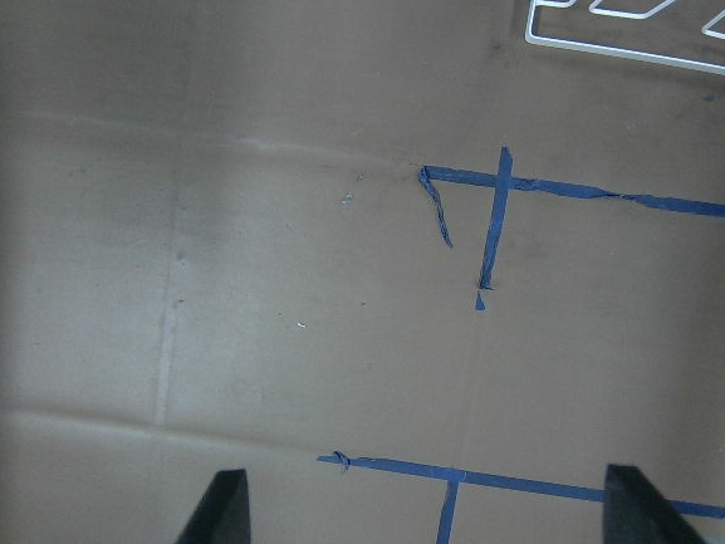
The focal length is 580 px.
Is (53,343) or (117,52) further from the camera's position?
(53,343)

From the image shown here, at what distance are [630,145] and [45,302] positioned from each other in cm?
47.9

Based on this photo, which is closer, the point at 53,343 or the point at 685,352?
the point at 685,352

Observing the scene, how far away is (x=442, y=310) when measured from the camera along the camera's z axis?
0.463 meters

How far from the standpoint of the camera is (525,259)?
1.492 ft

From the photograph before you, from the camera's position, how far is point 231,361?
1.571ft

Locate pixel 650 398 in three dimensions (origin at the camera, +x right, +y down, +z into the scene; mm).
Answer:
(230, 102, 461)

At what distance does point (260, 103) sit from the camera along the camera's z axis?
454 mm

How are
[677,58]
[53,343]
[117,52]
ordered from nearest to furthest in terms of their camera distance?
[677,58], [117,52], [53,343]

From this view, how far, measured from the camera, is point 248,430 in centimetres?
48.5

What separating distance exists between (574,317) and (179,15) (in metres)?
0.385

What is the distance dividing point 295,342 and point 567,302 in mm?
218

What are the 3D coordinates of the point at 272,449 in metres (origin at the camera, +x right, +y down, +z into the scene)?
(-0.075, 0.146, 0.486)

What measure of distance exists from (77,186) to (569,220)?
0.389 meters

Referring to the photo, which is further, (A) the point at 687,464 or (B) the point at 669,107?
(A) the point at 687,464

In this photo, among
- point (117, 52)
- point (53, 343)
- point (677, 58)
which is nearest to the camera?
point (677, 58)

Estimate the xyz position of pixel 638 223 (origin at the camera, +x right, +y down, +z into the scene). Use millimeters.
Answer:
(214, -38, 446)

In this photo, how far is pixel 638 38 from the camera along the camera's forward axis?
1.409 ft

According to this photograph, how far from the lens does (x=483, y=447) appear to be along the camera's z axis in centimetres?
47.4

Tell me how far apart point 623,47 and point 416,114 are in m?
0.162

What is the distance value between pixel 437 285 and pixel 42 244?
1.049ft

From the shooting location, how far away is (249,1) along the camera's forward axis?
1.462ft

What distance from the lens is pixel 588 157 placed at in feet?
1.453
